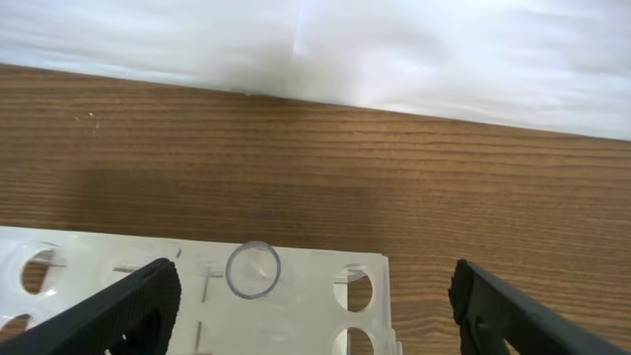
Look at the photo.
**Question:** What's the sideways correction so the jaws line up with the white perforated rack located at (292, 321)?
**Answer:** 1 cm to the left

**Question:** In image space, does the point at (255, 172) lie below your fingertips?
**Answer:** no

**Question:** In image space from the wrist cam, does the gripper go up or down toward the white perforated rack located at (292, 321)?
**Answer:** down

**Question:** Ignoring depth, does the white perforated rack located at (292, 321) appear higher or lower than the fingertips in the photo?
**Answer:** lower

